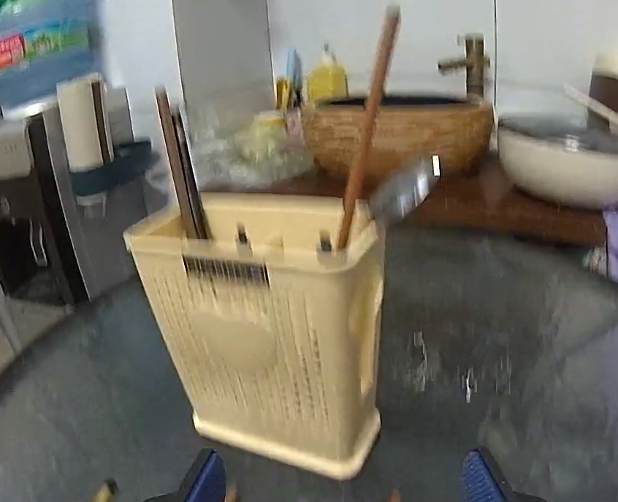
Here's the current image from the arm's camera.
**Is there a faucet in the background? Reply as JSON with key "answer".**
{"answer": "yes"}

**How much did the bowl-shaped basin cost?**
Can't tell from the photo.

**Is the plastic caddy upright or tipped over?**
It is standing upright.

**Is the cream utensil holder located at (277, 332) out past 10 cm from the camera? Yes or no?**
yes

